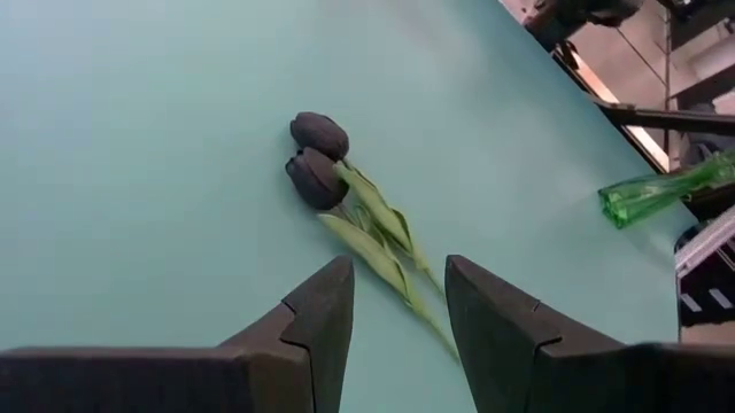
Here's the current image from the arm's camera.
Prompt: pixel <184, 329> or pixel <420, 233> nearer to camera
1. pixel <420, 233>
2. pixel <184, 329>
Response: 2

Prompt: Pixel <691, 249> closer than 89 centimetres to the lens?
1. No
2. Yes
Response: 2

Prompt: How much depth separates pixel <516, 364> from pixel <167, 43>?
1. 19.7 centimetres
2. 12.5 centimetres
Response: 1

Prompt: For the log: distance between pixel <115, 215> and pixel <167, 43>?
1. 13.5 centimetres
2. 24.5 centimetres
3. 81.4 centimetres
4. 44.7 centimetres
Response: 1

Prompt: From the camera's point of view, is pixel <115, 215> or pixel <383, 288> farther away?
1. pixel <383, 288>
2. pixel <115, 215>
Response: 1

